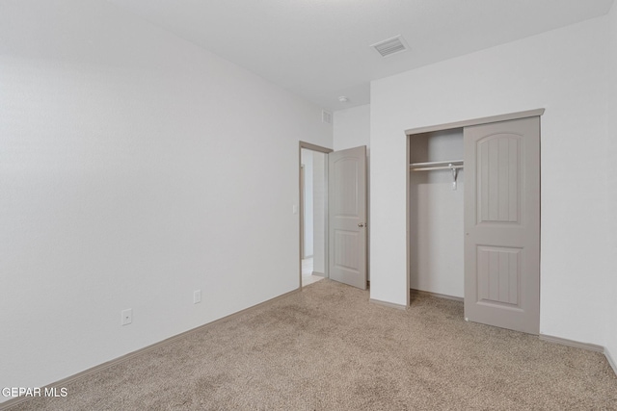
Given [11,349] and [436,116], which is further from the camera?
[436,116]

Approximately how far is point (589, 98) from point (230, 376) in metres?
3.68

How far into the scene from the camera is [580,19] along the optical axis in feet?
7.70

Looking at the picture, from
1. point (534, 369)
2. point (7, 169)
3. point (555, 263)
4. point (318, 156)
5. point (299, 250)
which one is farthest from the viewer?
point (318, 156)

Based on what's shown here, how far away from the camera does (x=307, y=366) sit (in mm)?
2146

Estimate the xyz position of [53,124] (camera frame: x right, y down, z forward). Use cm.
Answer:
(-175, -56, 190)

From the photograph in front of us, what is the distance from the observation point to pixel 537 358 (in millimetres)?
2230

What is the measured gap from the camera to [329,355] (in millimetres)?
2297

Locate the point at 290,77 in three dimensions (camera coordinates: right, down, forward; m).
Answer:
(-0.22, -1.60, 3.44)

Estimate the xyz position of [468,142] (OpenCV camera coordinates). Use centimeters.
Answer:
(169, -66, 293)

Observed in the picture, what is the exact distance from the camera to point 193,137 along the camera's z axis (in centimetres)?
272

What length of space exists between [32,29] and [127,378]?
2481 mm

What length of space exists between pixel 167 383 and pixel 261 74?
3.23 metres

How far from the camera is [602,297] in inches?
90.2

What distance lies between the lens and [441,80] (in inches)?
120

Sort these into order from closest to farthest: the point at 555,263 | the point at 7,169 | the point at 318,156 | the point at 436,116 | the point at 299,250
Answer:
1. the point at 7,169
2. the point at 555,263
3. the point at 436,116
4. the point at 299,250
5. the point at 318,156

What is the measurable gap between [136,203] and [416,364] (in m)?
2.62

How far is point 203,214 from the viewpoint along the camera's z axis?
282 cm

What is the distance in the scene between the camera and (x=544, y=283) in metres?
2.54

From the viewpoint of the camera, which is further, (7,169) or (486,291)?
(486,291)

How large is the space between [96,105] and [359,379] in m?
2.81

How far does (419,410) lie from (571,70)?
9.88 ft
